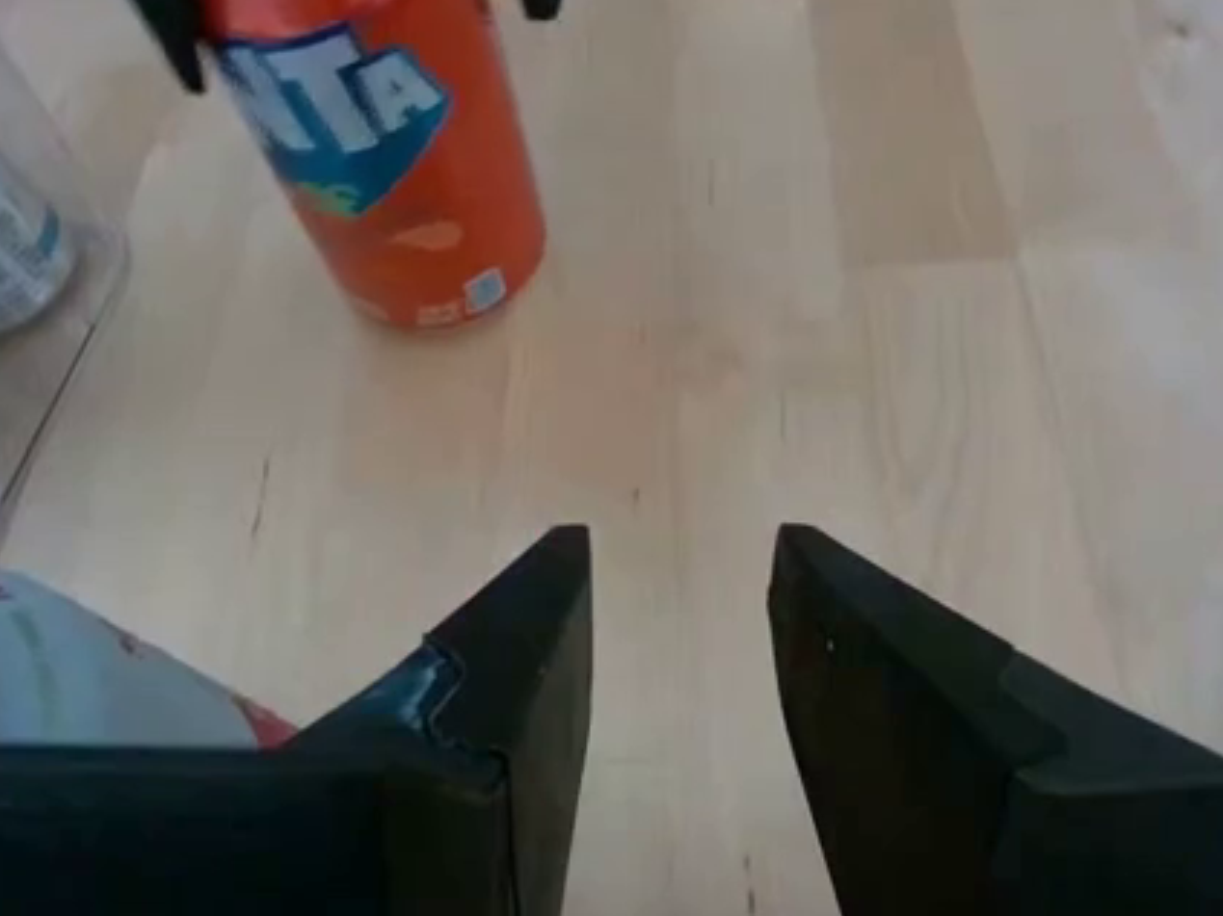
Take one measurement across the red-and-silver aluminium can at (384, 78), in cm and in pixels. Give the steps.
Physical span ≈ 5.6 cm
Edge pixels: (251, 122), (495, 43)
Span in pixels = √((495 − 251)² + (122 − 43)²) = 256 px
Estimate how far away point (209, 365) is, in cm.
27.7
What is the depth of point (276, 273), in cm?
29.3
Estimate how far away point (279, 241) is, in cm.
29.9
